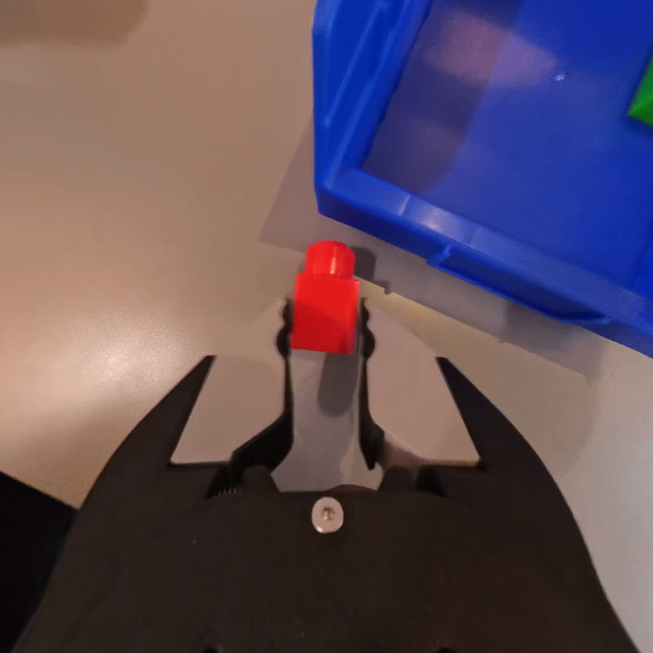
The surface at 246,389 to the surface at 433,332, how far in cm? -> 12.6
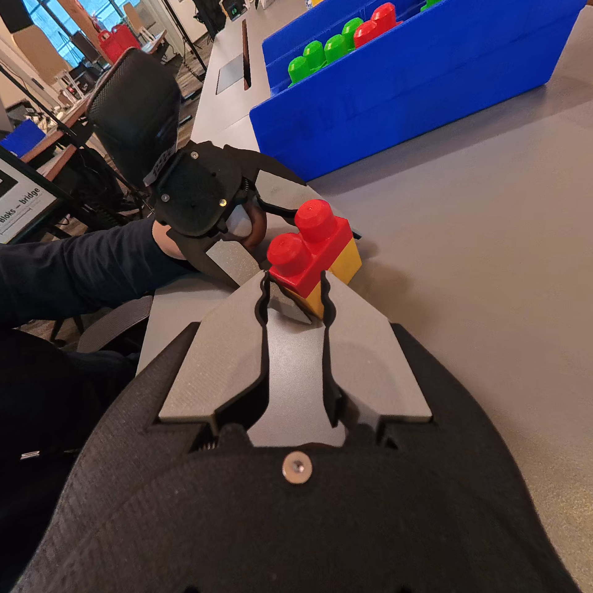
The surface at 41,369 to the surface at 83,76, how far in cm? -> 295.3
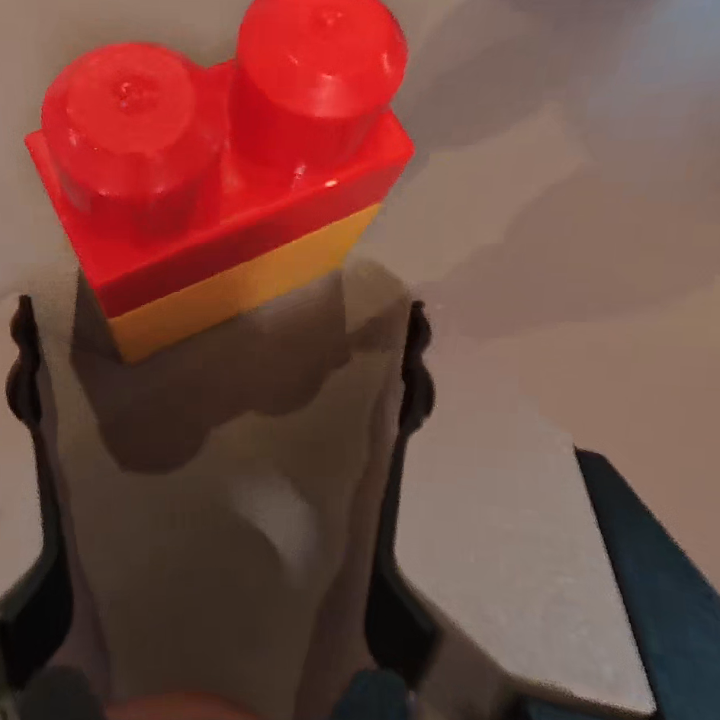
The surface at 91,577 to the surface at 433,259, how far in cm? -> 12.0
